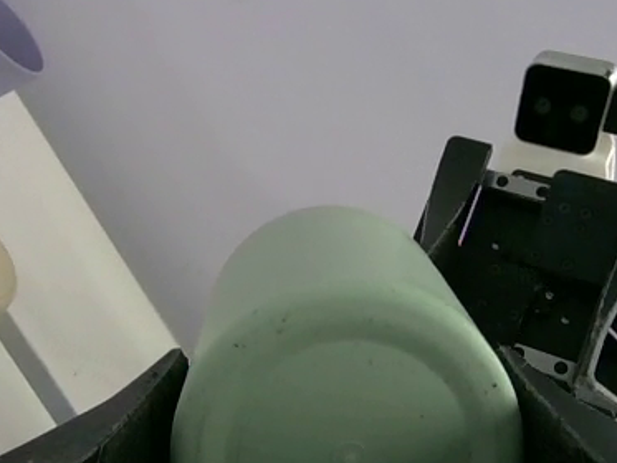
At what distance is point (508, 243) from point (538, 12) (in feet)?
1.836

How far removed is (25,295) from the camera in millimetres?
567

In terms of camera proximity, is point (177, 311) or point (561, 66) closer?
point (561, 66)

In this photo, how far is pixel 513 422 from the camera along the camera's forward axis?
4.20 inches

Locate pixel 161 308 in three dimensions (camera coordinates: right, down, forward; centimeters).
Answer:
(-19.2, 10.2, 85.7)

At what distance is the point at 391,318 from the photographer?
10.3cm

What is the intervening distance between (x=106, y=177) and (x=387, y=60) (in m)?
0.383

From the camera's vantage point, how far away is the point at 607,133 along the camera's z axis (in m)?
0.318

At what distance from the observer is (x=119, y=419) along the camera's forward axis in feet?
0.333

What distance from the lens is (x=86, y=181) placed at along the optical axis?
2.802 feet

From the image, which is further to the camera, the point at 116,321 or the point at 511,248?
the point at 116,321

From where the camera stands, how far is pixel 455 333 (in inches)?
4.12

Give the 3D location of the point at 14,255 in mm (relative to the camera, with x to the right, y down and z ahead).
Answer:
(-258, 22, 585)

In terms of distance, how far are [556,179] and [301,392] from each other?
0.236m

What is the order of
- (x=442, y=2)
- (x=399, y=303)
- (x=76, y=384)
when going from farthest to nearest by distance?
1. (x=442, y=2)
2. (x=76, y=384)
3. (x=399, y=303)

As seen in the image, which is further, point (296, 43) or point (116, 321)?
point (296, 43)

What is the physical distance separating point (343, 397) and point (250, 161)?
73.5cm

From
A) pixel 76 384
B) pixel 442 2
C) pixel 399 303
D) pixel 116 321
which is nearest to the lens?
pixel 399 303

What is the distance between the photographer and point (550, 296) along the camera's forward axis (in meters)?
0.292

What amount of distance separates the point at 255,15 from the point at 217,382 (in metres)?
0.761

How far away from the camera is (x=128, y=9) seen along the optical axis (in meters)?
0.827

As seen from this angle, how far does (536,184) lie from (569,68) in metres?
0.057

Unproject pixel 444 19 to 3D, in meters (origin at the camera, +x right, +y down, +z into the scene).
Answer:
(0.162, -0.251, 0.780)
